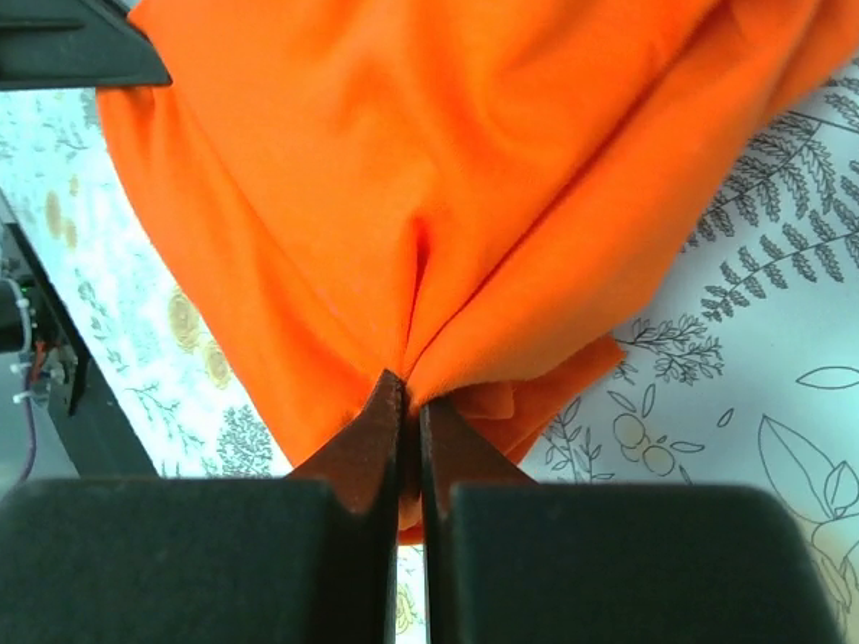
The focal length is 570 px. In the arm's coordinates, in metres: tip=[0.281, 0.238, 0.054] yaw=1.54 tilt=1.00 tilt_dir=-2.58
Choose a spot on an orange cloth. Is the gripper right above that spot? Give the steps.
Orange cloth: at (426, 166)
Going straight down, the gripper lands at: (502, 356)
Gap right in the picture ≈ -0.005 m
Gap up in the picture ≈ 0.056 m
Picture right, in the arm's axes = (cos(yaw), sin(yaw)) = (cos(1.54), sin(1.54)) = (0.031, 1.000)
Picture up, in the arm's axes = (-sin(yaw), cos(yaw)) = (-1.000, 0.031)
Move = gap right * picture right + gap up * picture up = -0.005 * (0.031, 1.000) + 0.056 * (-1.000, 0.031) = (-0.056, -0.003) m
New position = tip + move = (0.281, 0.238) + (-0.056, -0.003) = (0.225, 0.235) m
Length of the move = sqrt((-0.056)^2 + (-0.003)^2) = 0.056 m
Lined up (within 0.02 m)? 0.056 >= 0.02, so no
